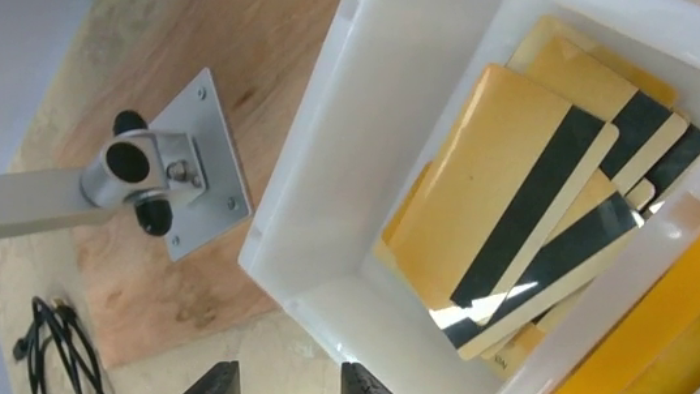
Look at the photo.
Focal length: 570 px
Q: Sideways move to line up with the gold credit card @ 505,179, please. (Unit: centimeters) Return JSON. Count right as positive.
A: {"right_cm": 8.0}
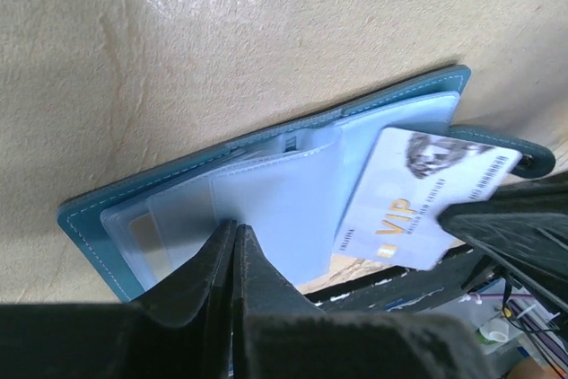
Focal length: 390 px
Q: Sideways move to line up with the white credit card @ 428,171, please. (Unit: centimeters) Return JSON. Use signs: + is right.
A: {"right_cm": 7.9}
